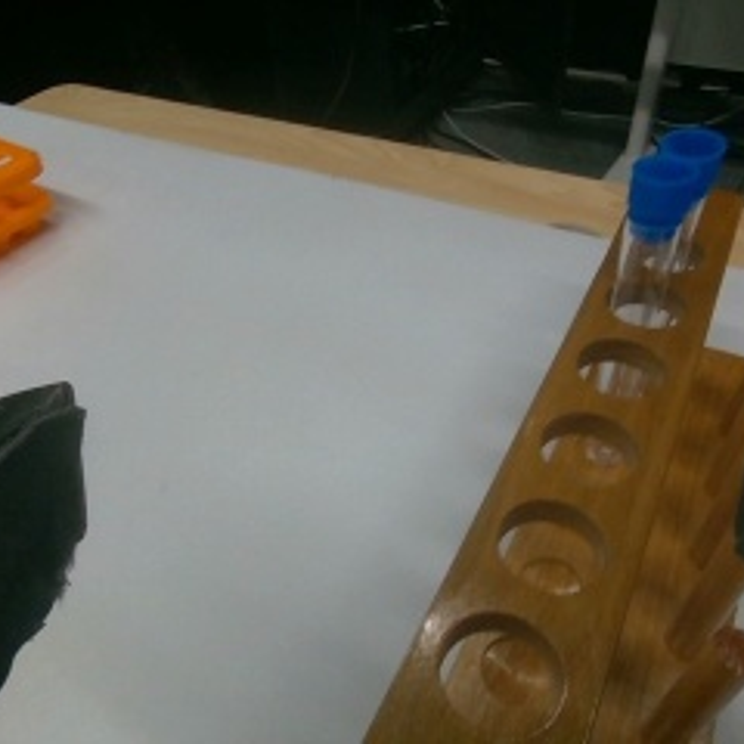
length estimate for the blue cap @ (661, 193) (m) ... 0.022
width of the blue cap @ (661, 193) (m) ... 0.015
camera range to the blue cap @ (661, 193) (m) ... 0.171
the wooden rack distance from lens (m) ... 0.126
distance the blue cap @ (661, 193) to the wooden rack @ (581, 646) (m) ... 0.113
